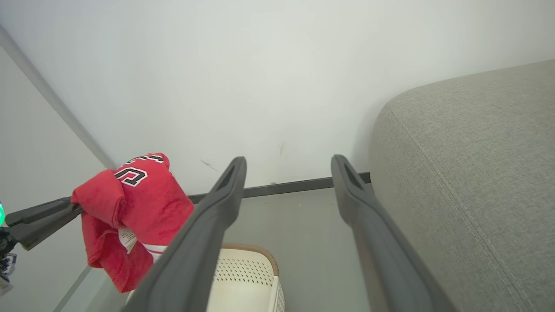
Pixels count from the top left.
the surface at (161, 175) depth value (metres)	0.23
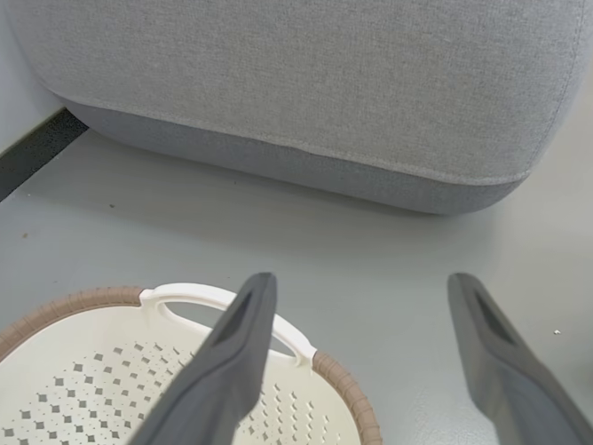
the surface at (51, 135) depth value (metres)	0.58
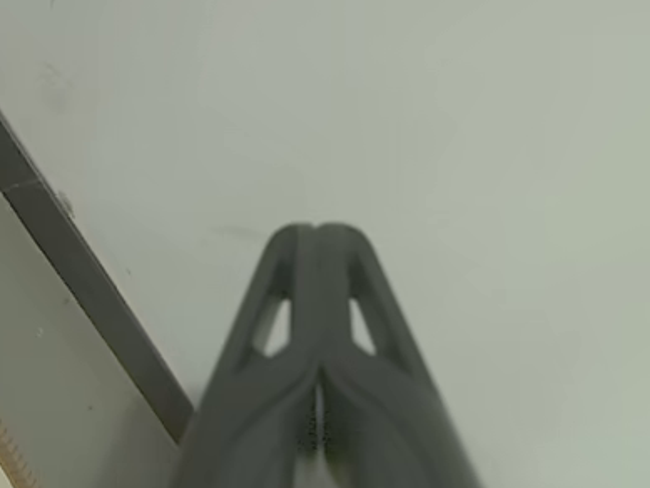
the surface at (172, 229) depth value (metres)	0.70
